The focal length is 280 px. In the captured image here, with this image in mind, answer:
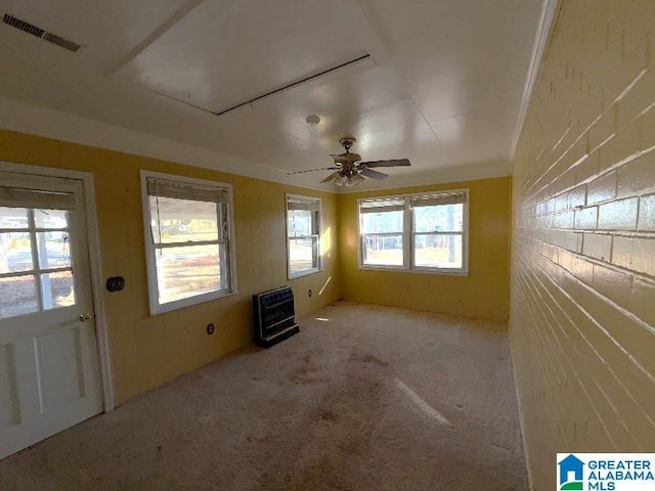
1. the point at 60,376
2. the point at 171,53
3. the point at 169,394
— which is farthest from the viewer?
the point at 169,394

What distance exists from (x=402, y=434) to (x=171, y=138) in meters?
3.25

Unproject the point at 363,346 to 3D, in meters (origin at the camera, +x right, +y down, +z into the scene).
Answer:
(0.46, 1.27, 3.52)

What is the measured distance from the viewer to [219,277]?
3.41m

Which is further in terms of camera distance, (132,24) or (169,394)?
(169,394)

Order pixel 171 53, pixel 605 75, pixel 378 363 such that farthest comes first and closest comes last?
pixel 378 363 → pixel 171 53 → pixel 605 75

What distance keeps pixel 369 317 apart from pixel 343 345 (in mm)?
1156

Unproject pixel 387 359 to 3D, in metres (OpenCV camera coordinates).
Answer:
(0.68, 1.29, 3.15)

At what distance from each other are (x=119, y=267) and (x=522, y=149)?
12.1 ft

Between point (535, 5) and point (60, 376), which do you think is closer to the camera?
point (535, 5)

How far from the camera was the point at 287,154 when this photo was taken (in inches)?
132

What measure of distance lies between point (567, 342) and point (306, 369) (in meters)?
2.49

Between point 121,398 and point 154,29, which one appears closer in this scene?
point 154,29

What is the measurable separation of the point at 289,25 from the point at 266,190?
9.09ft

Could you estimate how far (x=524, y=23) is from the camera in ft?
4.18

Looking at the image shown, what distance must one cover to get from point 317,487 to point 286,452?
0.33m

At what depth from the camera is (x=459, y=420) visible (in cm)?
212

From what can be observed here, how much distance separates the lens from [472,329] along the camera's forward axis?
3.94 meters

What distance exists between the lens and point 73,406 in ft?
7.18

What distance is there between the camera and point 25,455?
189cm

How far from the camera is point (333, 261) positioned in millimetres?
5531

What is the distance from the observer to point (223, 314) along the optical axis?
3357 mm

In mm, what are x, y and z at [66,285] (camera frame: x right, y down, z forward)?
(-2047, 317, 2182)
